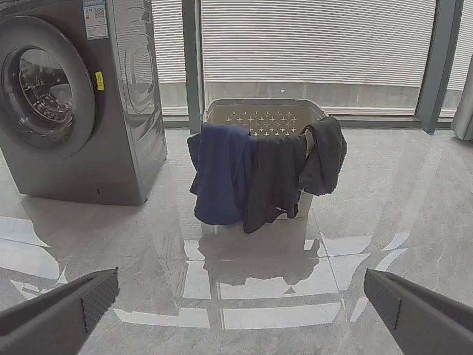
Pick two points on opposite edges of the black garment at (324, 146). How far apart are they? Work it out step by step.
Real size ≈ 22.2 cm
Endpoints: (318, 195), (328, 116)
Size in pixels = √((328 − 318)² + (195 − 116)²) = 80 px
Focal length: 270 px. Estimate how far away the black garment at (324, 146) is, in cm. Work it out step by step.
Distance from the camera = focal length × real size ÷ size in pixels = 270 × 22.2 ÷ 80 = 74.9 cm
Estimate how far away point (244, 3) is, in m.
1.326
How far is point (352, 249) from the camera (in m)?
0.751
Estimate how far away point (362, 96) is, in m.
1.570
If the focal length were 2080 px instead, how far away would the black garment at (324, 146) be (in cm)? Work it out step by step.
Distance from the camera = focal length × real size ÷ size in pixels = 2080 × 22.2 ÷ 80 = 577.2 cm
